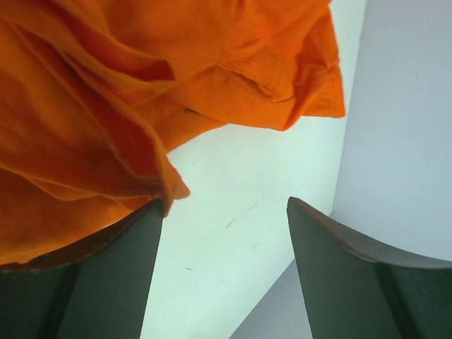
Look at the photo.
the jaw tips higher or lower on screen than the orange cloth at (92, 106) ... lower
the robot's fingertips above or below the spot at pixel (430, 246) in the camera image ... above
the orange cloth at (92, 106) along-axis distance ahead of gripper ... 1.2 cm
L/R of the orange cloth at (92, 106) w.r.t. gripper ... left
